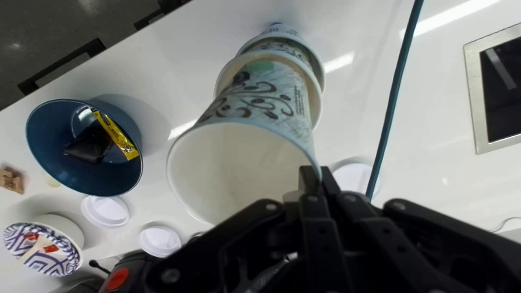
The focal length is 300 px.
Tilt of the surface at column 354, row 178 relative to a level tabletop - 4 degrees
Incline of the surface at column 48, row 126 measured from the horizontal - 68 degrees
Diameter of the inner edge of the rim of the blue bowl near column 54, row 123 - 6.3 inches
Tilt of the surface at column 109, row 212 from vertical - 87 degrees
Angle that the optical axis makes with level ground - 59 degrees
